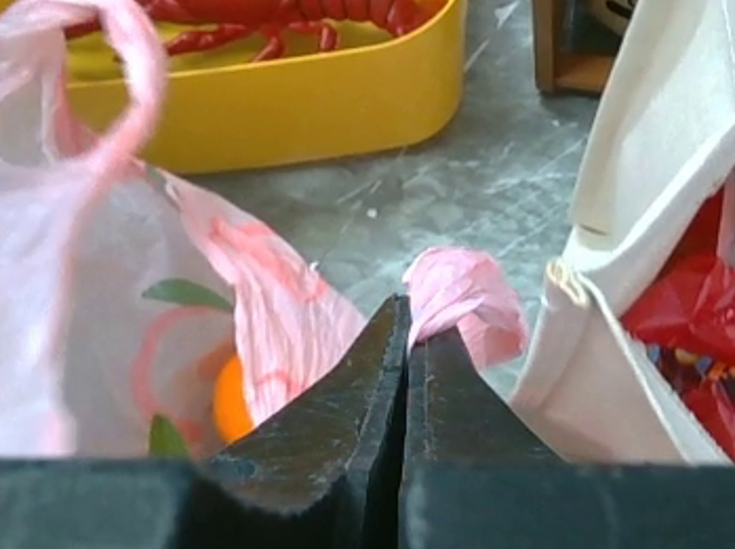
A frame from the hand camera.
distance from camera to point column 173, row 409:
14 in
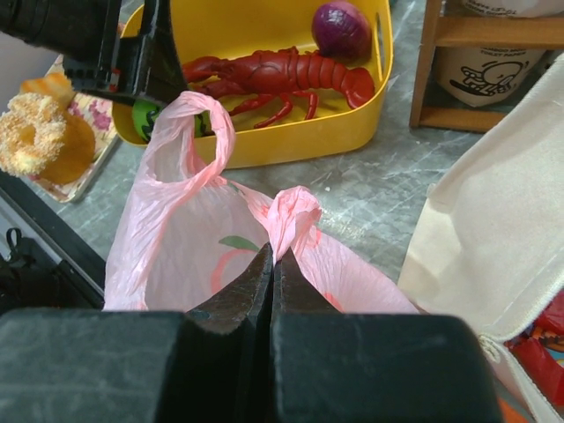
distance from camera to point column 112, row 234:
20 in
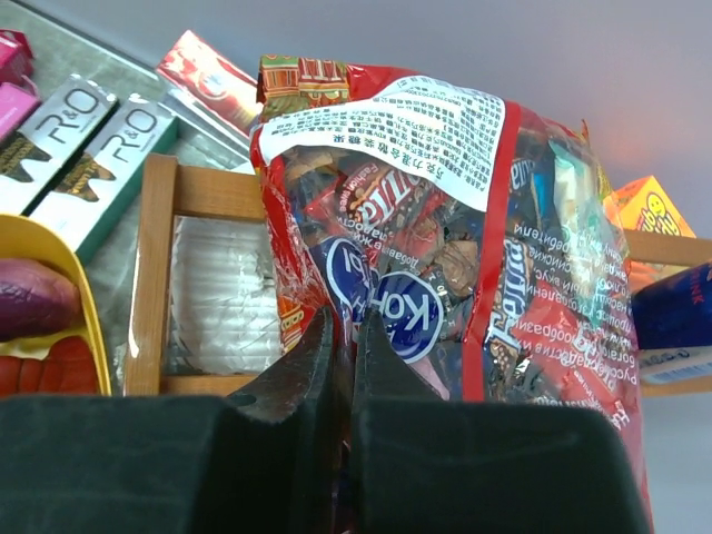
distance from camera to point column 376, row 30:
15 in
